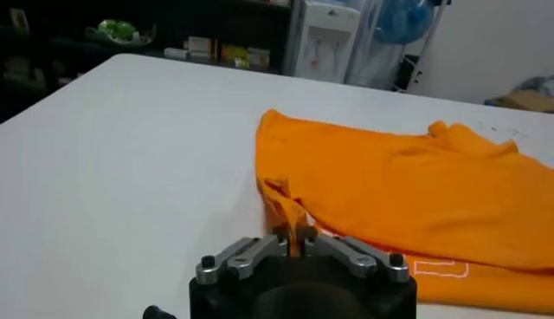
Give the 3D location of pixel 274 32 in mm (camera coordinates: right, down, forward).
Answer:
(-31, -841, 1841)

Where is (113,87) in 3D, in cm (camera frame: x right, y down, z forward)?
(-29.6, -13.2, 50.4)

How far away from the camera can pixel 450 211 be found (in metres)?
0.354

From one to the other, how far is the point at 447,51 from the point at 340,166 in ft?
6.704

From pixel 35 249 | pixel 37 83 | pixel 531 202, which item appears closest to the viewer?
pixel 35 249

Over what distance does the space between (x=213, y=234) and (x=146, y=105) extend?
297 mm

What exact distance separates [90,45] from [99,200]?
1755 mm

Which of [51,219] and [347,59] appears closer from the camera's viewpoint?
[51,219]

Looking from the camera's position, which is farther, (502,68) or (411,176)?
(502,68)

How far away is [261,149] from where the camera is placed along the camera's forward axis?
409mm

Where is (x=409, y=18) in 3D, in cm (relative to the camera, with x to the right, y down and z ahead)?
(66.1, -72.7, 143.0)

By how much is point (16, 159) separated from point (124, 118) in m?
0.139

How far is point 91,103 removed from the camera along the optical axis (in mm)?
446

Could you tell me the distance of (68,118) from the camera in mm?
402

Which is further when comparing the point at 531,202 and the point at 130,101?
the point at 130,101

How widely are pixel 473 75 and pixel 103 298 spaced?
8.265ft

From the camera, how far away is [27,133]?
1.186 feet

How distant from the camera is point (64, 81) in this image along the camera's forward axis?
5.961 ft

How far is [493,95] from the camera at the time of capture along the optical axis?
2.143m

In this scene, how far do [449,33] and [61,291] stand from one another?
7.663ft

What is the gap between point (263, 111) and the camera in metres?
0.519

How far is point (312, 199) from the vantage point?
337 millimetres

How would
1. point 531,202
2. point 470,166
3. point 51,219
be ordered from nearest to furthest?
point 51,219
point 531,202
point 470,166
